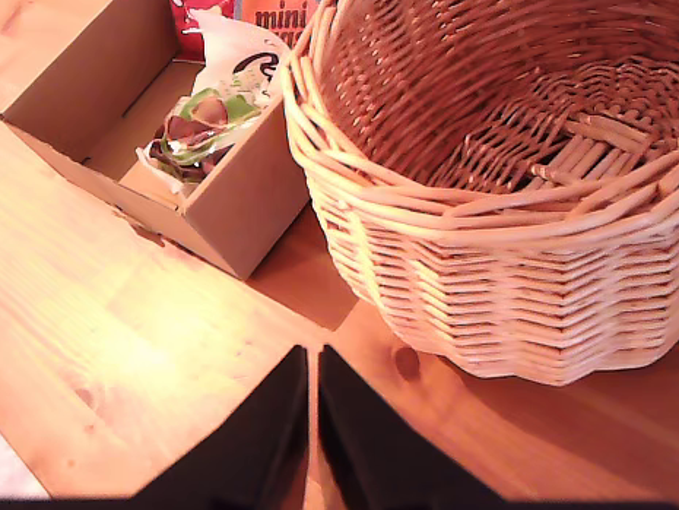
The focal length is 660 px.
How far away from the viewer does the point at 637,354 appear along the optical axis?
228mm

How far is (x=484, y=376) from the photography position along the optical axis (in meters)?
0.267

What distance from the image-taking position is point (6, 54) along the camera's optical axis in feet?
1.976

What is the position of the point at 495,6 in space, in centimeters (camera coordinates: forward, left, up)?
(32.0, -7.5, 12.0)

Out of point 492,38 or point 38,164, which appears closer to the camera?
point 492,38

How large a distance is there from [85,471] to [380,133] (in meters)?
0.222

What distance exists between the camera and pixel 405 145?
1.074ft

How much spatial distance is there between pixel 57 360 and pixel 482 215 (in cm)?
29.0

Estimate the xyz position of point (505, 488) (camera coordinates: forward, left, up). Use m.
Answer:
(0.263, -0.063, -0.089)

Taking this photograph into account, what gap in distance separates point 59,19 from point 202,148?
0.348 m

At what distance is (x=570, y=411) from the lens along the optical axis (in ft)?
0.885

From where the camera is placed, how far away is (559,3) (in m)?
0.325

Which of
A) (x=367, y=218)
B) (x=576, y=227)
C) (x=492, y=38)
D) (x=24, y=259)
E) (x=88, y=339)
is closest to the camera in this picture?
(x=576, y=227)

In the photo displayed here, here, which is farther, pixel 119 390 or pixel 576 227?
pixel 119 390

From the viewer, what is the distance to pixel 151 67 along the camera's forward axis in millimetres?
477

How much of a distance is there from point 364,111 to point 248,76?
10.7 cm

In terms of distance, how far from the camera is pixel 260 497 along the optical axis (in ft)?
0.259

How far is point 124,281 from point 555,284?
27.6 cm

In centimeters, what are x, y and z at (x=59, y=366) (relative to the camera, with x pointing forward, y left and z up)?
(37.4, 16.0, -6.4)

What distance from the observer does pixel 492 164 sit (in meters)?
0.331

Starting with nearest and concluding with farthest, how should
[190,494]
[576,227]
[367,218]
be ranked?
[190,494] < [576,227] < [367,218]

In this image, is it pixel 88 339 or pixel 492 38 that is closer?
pixel 492 38

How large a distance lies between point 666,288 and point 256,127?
0.192 m
